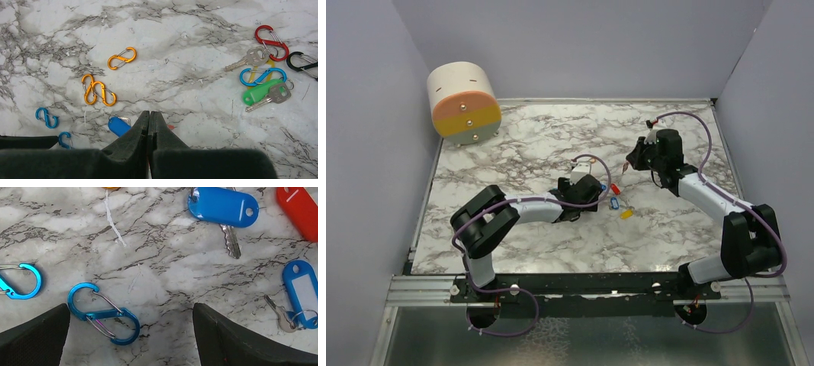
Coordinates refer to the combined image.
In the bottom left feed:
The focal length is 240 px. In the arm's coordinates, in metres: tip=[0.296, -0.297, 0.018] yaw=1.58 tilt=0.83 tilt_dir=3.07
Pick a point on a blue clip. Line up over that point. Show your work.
Blue clip: at (103, 313)
Spot straight below the gripper: (130, 307)
Error right in the picture ≈ -0.017 m
Error up in the picture ≈ -0.004 m
Picture right, in the arm's axes = (cos(yaw), sin(yaw)) = (cos(1.58), sin(1.58)) = (-0.009, 1.000)
Picture up, in the arm's axes = (-sin(yaw), cos(yaw)) = (-1.000, -0.009)
Move = error right · picture right + error up · picture up = -0.017 · (-0.009, 1.000) + (-0.004) · (-1.000, -0.009) = (0.004, -0.017) m
Target = tip + move = (0.296, -0.297) + (0.004, -0.017) = (0.300, -0.314) m
Length of the move = √(0.004² + (-0.017)²) = 0.017 m
Lined up before moving (within 0.02 m)? 0.017 < 0.02, so yes
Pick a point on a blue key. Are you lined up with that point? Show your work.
Blue key: at (223, 205)
Spot straight below the gripper: (130, 307)
Error right in the picture ≈ 0.060 m
Error up in the picture ≈ 0.064 m
Picture right, in the arm's axes = (cos(yaw), sin(yaw)) = (cos(1.58), sin(1.58)) = (-0.009, 1.000)
Picture up, in the arm's axes = (-sin(yaw), cos(yaw)) = (-1.000, -0.009)
Move = error right · picture right + error up · picture up = 0.060 · (-0.009, 1.000) + 0.064 · (-1.000, -0.009) = (-0.065, 0.059) m
Target = tip + move = (0.296, -0.297) + (-0.065, 0.059) = (0.231, -0.238) m
Length of the move = √((-0.065)² + 0.059²) = 0.088 m
Lined up (within 0.02 m)? 0.088 ≥ 0.02, so no
